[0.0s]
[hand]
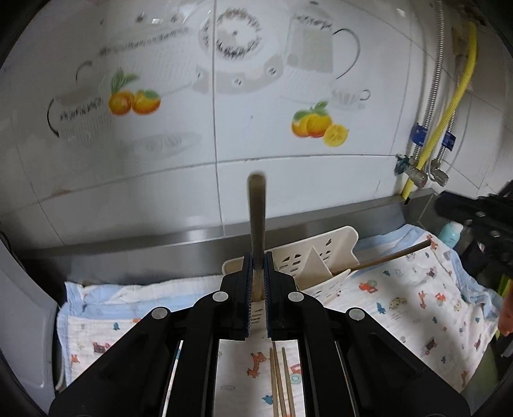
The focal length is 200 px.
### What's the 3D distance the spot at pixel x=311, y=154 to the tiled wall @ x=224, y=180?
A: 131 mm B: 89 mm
A

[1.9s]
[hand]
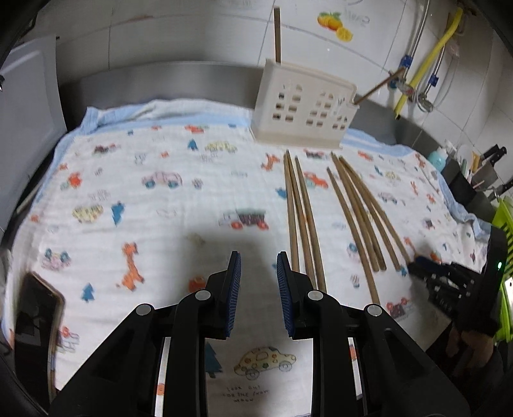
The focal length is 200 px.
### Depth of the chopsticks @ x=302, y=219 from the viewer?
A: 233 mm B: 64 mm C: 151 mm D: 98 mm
A

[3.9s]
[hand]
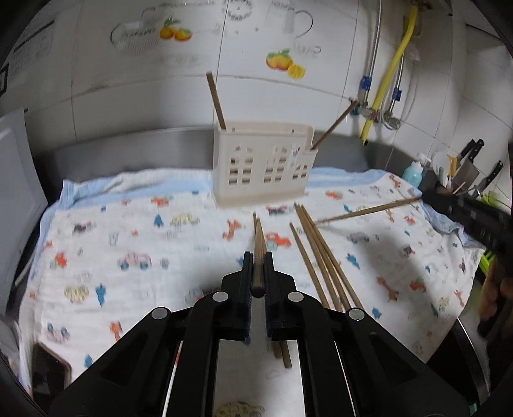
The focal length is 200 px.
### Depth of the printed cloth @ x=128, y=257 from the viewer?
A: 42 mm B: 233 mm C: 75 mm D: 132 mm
B

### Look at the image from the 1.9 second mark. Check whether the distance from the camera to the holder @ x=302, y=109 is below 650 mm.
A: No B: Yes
B

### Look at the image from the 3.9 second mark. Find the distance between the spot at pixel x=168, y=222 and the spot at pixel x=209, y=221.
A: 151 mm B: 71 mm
B

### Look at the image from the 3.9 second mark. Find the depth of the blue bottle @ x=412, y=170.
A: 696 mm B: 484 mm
B

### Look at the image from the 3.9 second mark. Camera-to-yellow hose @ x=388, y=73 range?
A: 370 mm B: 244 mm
A

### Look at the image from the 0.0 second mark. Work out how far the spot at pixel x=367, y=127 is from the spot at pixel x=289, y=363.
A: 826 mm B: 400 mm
B

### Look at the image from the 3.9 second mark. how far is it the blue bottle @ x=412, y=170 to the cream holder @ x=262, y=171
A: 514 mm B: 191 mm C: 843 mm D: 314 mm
A

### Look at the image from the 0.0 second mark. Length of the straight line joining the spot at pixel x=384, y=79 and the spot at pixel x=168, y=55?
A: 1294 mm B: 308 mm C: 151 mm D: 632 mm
B

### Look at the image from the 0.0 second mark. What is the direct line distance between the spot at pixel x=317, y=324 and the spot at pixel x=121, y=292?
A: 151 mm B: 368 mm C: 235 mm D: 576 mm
B

